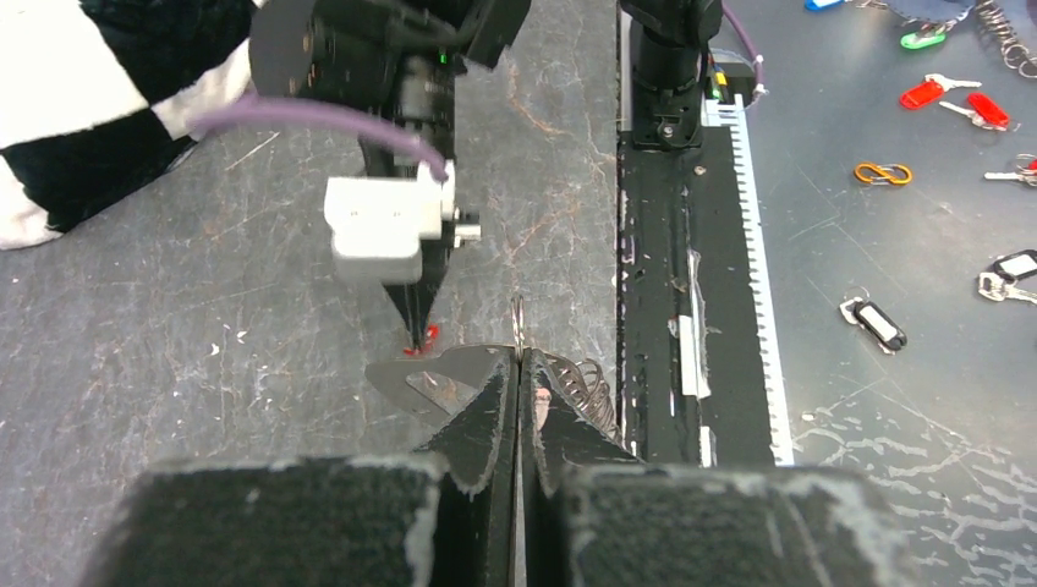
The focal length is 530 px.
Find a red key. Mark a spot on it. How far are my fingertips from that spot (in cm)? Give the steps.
Where the fingertips would meet: pixel (519, 361), depth ≈ 14.9 cm
Red key: pixel (985, 107), depth ≈ 53.2 cm
Forward = object depth - fingertip depth = 53.2 - 14.9 = 38.3 cm
Right of the fingertips ≈ 46.8 cm
Down from the fingertips ≈ -21.0 cm
Distance = √(forward² + right² + down²) = √(38.3² + 46.8² + (-21.0)²) = 64.0 cm
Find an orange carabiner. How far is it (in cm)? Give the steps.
Location: (876, 174)
Edges: (854, 172), (912, 175)
Size in the image = √((912 - 854)² + (175 - 172)²) = 58 px
Physical size ≈ 5.5 cm
Distance = focal length × physical size / size in the image = 530 × 5.5 / 58 = 50.3 cm
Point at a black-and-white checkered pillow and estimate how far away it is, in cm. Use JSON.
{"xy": [116, 66], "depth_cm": 46.3}
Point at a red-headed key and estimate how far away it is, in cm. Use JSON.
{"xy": [923, 94], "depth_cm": 54.5}
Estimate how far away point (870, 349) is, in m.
0.427
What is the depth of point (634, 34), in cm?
58.3
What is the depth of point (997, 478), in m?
0.378
